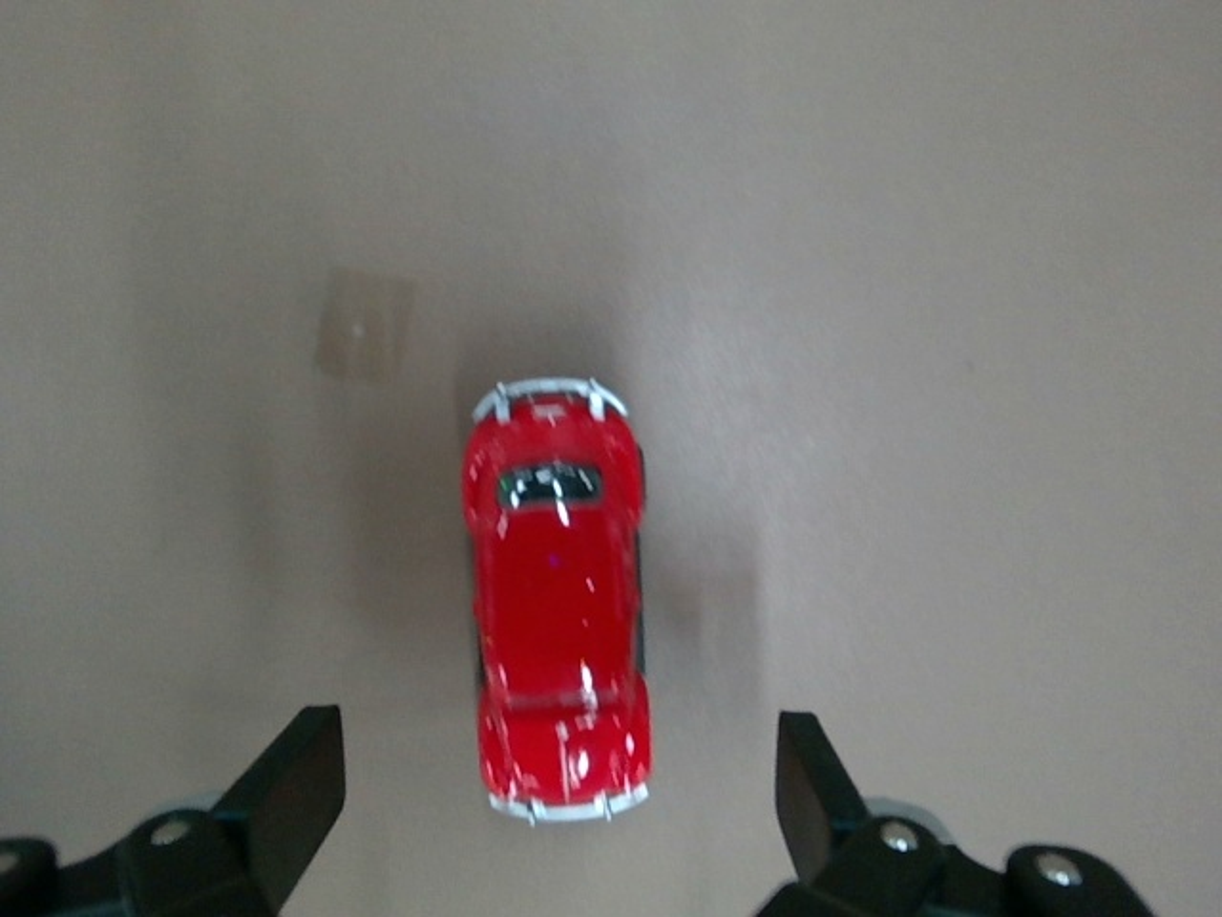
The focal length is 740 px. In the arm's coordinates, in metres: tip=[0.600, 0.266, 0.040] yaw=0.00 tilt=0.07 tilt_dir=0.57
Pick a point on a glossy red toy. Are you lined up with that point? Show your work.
Glossy red toy: pixel (556, 623)
Where the gripper would land: (567, 708)
Gap right in the picture ≈ -0.002 m
Gap up in the picture ≈ 0.020 m
Picture right, in the arm's axes = (cos(yaw), sin(yaw)) = (cos(0.00), sin(0.00)) = (1.000, 0.000)
Picture up, in the arm's axes = (-sin(yaw), cos(yaw)) = (0.000, 1.000)
Move = gap right * picture right + gap up * picture up = -0.002 * (1.000, 0.000) + 0.020 * (0.000, 1.000) = (-0.002, 0.020) m
New position = tip + move = (0.600, 0.266) + (-0.002, 0.020) = (0.598, 0.286) m
Distance to move = sqrt((-0.002)^2 + 0.020^2) = 0.02010 m
Lined up (within 0.02 m)? 0.02010 >= 0.02, so no
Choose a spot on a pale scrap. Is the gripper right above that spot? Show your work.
Pale scrap: pixel (361, 319)
Where the gripper would land: (567, 708)
Gap right in the picture ≈ -0.052 m
Gap up in the picture ≈ 0.095 m
Picture right, in the arm's axes = (cos(yaw), sin(yaw)) = (cos(0.00), sin(0.00)) = (1.000, 0.000)
Picture up, in the arm's axes = (-sin(yaw), cos(yaw)) = (0.000, 1.000)
Move = gap right * picture right + gap up * picture up = -0.052 * (1.000, 0.000) + 0.095 * (0.000, 1.000) = (-0.052, 0.095) m
New position = tip + move = (0.600, 0.266) + (-0.052, 0.095) = (0.548, 0.361) m
Distance to move = sqrt((-0.052)^2 + 0.095^2) = 0.108 m
Lined up (within 0.02 m)? 0.108 >= 0.02, so no
